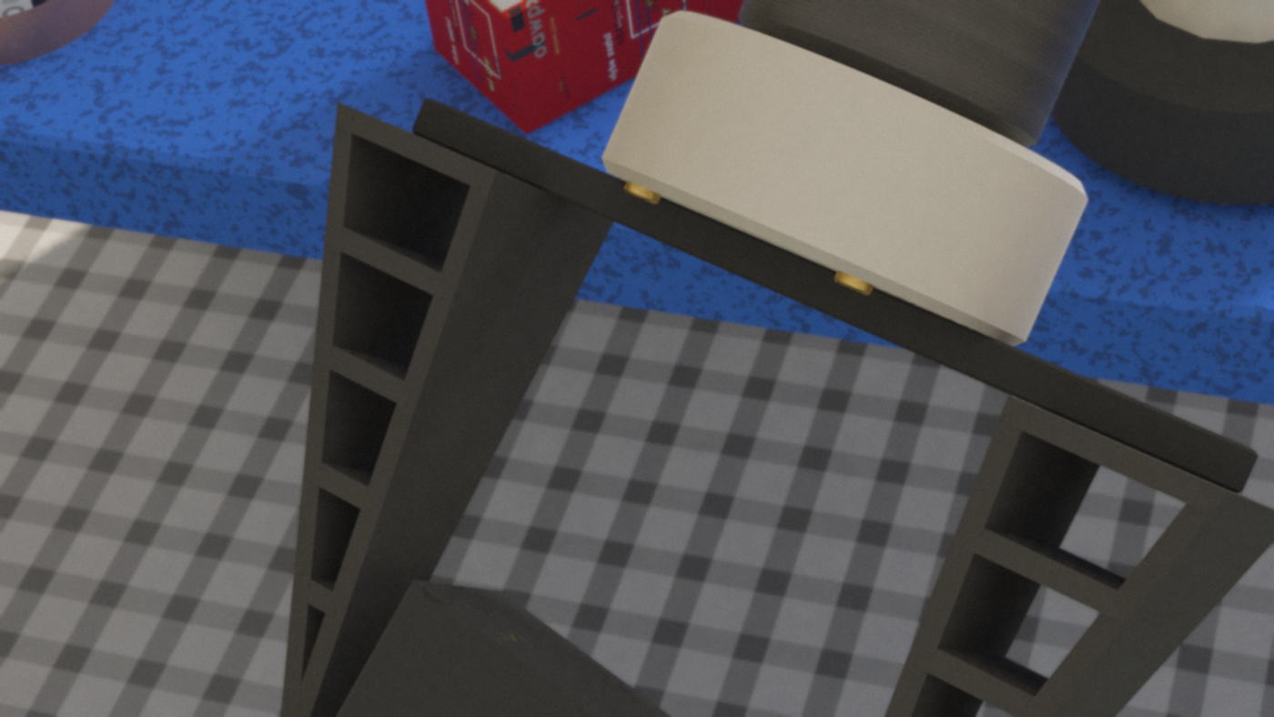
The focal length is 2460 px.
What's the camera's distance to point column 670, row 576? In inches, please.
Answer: 60.2 inches
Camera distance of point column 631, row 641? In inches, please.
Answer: 58.9 inches
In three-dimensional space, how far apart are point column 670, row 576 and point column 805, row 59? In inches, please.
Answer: 48.4 inches
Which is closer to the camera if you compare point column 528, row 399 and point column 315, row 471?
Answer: point column 315, row 471
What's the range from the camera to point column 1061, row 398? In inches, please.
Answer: 12.6 inches
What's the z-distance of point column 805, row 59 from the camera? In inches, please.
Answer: 12.3 inches
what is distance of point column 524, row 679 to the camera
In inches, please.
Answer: 13.3 inches
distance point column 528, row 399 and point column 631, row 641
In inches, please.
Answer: 8.5 inches
